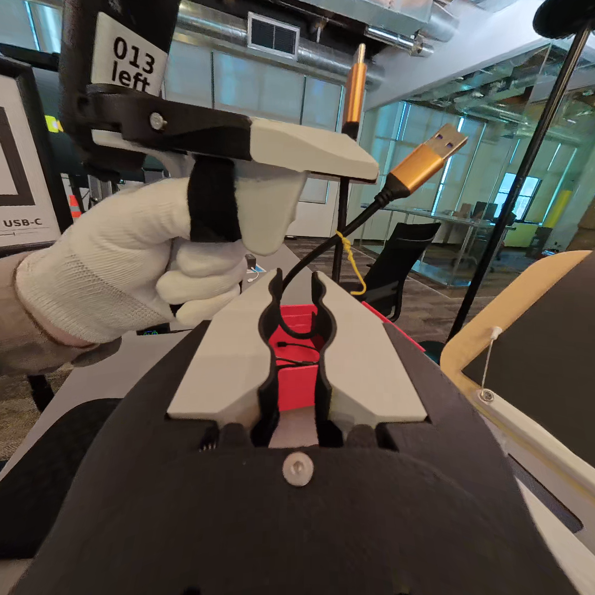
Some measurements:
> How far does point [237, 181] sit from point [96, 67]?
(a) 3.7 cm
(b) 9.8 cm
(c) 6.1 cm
(b) 9.8 cm
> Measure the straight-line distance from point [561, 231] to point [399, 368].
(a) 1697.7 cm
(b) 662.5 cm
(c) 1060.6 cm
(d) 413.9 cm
(b) 662.5 cm
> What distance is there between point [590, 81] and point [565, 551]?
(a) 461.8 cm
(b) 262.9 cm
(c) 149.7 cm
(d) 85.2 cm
(a) 461.8 cm
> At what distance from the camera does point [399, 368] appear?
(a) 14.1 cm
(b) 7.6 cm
(b) 7.6 cm
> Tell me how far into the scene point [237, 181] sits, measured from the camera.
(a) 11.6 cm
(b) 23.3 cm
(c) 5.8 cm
(a) 11.6 cm
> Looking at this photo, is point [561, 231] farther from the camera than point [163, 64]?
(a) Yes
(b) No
(a) Yes
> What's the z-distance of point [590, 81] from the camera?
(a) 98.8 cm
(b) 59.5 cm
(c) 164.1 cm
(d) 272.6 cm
(d) 272.6 cm
